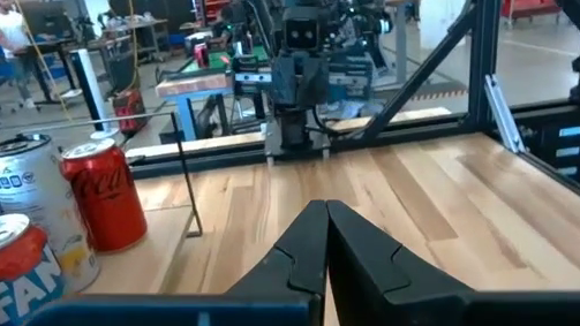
### How far does the point at (15, 121) lie from the point of view of this shot?
a. 454.2 centimeters b. 226.9 centimeters c. 321.0 centimeters
a

### Depth of the point at (21, 262) from the viewer?
a. 40.2 centimeters b. 25.5 centimeters
b

### The point at (158, 280) and the point at (132, 160): which of them is farther from the lens?
a. the point at (132, 160) b. the point at (158, 280)
a

### the camera and the point at (381, 12) less than 80 centimeters apart?
a. Yes b. No
b

